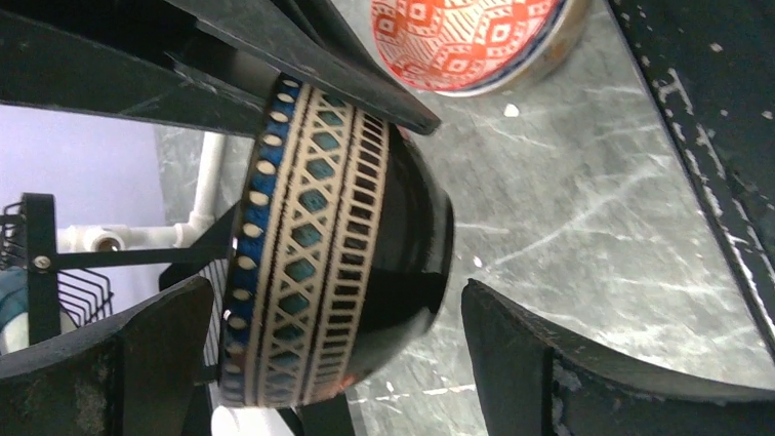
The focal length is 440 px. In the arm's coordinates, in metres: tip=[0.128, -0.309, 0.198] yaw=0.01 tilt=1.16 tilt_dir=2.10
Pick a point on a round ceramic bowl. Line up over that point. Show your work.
Round ceramic bowl: pixel (343, 238)
Going straight down, the gripper lands at: (569, 270)
Error right in the picture ≈ 0.036 m, ignoring height (the point only appears left of the landing spot because of the viewpoint)
Error up in the picture ≈ 0.015 m
Picture right, in the arm's axes = (cos(yaw), sin(yaw)) = (cos(0.01), sin(0.01)) = (1.000, 0.010)
Picture up, in the arm's axes = (-sin(yaw), cos(yaw)) = (-0.010, 1.000)
Move = error right × picture right + error up × picture up = 0.036 × (1.000, 0.010) + 0.015 × (-0.010, 1.000) = (0.036, 0.015) m
Goal = tip + move = (0.128, -0.309) + (0.036, 0.015) = (0.164, -0.294) m
Distance to move = √(0.036² + 0.015²) = 0.039 m
Lined up before moving (within 0.02 m)? 0.039 ≥ 0.02, so no
